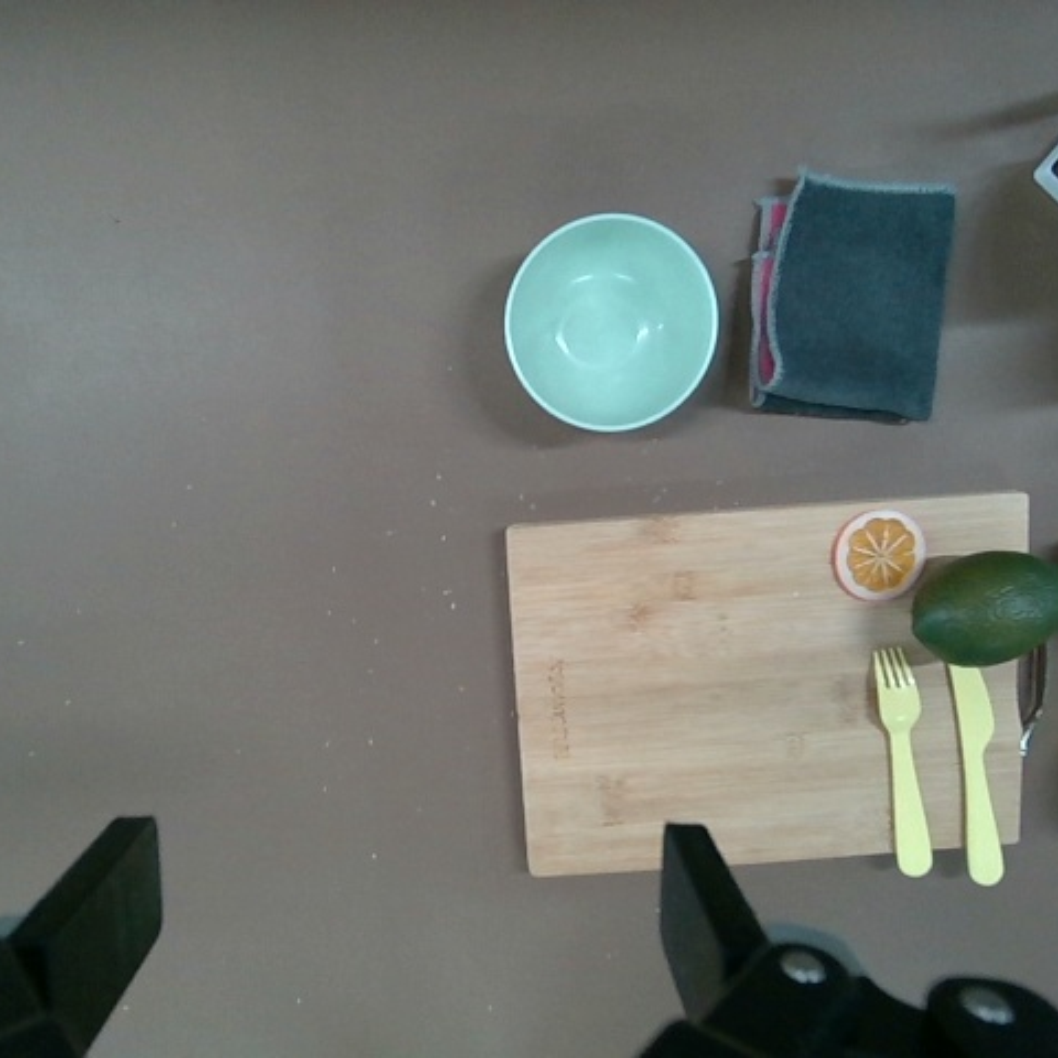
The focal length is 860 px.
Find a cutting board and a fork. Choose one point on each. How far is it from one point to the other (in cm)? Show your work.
Cutting board: pixel (693, 649), depth ≈ 54.3 cm
Fork: pixel (898, 695), depth ≈ 53.6 cm
Difference in the image plane ≈ 13.2 cm
Depth difference = 54.3 − 53.6 = 0.7 cm
Total distance = √(difference in the image plane² + depth difference²) = √(13.2² + 0.7²) = 13.2 cm
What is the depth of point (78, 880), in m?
0.12
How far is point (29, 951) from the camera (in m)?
0.11
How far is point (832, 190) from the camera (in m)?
0.50
